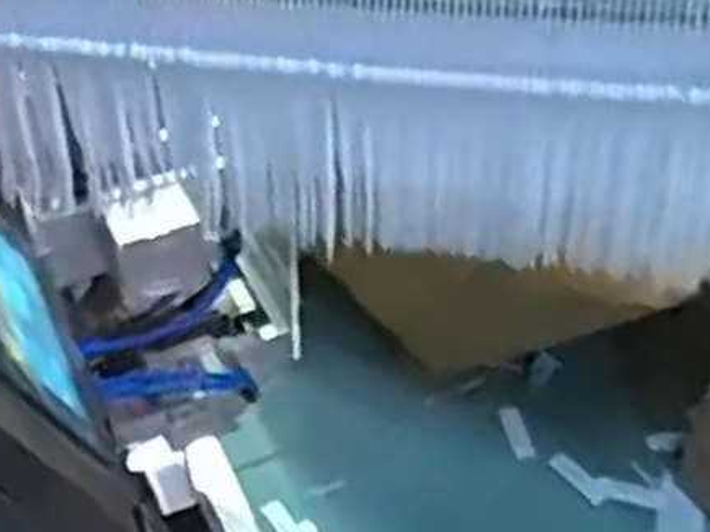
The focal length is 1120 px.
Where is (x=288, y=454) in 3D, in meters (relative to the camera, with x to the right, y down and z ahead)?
(-0.101, 0.274, 1.672)

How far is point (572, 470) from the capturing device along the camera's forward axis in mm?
1654

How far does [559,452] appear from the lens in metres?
1.663

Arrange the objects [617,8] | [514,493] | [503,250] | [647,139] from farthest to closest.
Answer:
1. [514,493]
2. [503,250]
3. [647,139]
4. [617,8]

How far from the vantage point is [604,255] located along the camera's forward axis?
0.260m

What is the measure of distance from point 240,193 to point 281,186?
0.011 metres

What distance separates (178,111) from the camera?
0.839 feet

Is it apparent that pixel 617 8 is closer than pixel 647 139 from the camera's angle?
Yes

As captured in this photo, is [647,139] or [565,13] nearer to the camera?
[565,13]

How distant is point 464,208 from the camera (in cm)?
26.1

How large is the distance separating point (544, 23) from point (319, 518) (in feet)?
4.914

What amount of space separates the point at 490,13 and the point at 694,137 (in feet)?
0.165

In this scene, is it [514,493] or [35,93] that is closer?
[35,93]

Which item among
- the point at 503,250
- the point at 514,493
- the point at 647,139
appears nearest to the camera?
the point at 647,139

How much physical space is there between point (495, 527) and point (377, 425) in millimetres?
213

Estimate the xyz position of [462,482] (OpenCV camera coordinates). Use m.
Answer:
(0.148, 0.306, 1.666)

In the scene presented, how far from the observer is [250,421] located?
1677 millimetres

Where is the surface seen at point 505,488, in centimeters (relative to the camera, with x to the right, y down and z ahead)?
(20.6, 31.1, 165.4)

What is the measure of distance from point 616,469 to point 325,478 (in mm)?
407

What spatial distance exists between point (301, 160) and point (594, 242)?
2.67 inches

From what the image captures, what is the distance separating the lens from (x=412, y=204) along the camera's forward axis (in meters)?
0.263

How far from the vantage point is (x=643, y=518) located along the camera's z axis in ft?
5.305

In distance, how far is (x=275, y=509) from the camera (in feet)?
5.276
